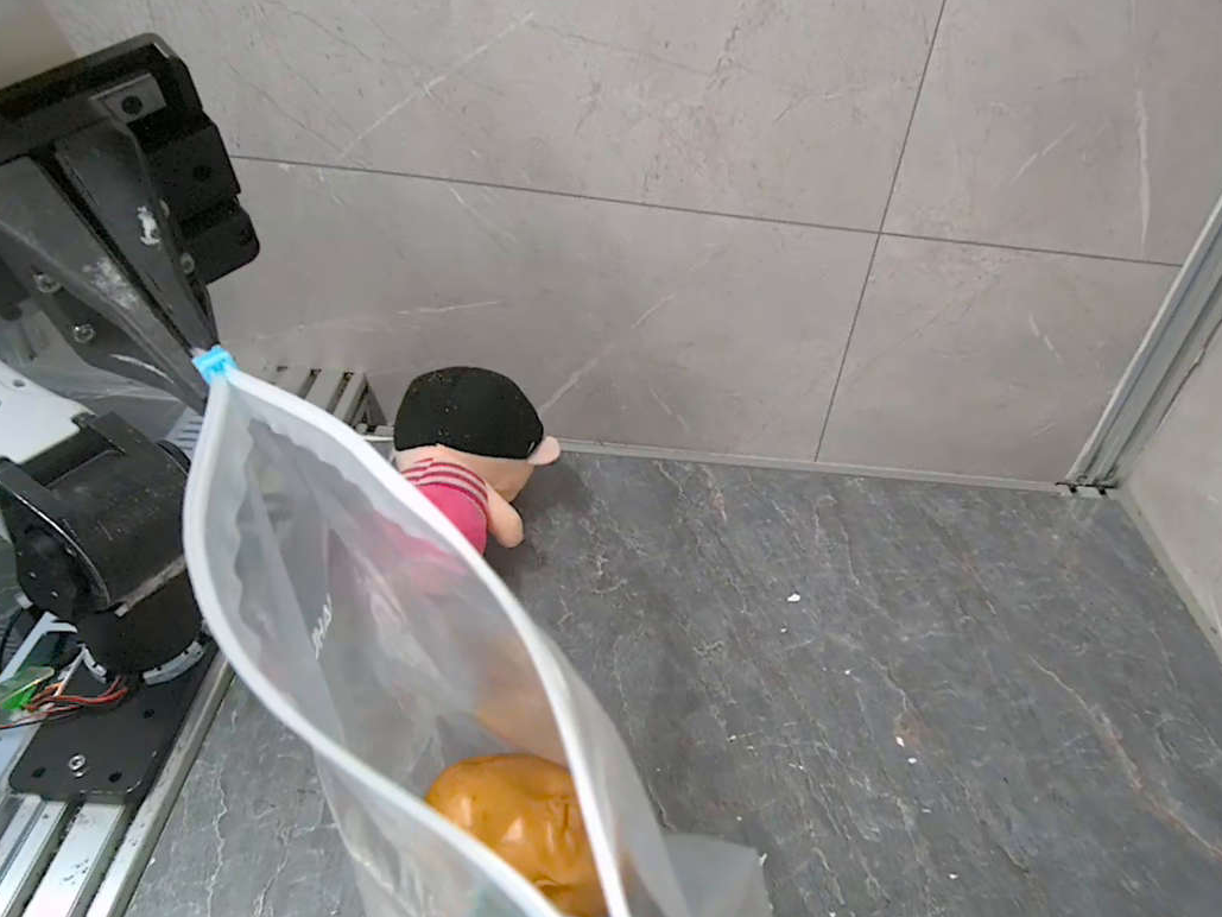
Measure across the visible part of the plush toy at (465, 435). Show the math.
Physical size ≈ 10.8 cm
Edges: (413, 383), (520, 490)
Size in pixels = √((520 − 413)² + (490 − 383)²) = 151 px
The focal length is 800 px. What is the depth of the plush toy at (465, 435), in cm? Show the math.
Depth = focal length × physical size / size in pixels = 800 × 10.8 / 151 = 57.2 cm
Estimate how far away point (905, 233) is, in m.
0.658
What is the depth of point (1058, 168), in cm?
62.5
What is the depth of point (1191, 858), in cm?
48.2
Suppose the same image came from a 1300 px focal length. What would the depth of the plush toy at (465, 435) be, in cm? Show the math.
Depth = focal length × physical size / size in pixels = 1300 × 10.8 / 151 = 93.0 cm
